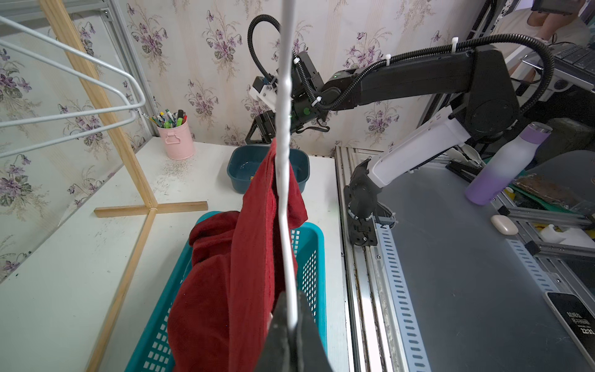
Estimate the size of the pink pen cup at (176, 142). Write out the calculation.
Actual size ≈ 10.6 cm
Endpoints: (173, 128), (181, 159)
Size in pixels = √((181 − 173)² + (159 − 128)²) = 32 px
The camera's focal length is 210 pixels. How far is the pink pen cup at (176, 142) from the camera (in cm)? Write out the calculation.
Distance = focal length × actual size / size in pixels = 210 × 10.6 / 32 = 69.6 cm
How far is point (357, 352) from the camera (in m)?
0.39
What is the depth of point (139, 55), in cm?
68.9
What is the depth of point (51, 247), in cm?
47.8
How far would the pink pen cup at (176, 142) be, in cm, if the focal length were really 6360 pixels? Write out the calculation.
Distance = focal length × actual size / size in pixels = 6360 × 10.6 / 32 = 2106.8 cm
